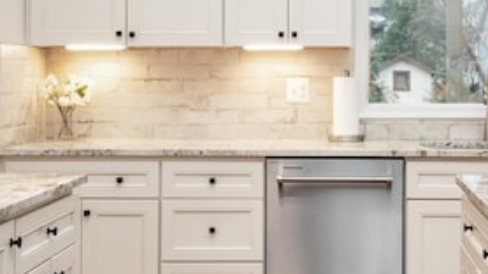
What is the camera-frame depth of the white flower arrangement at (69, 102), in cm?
416.8
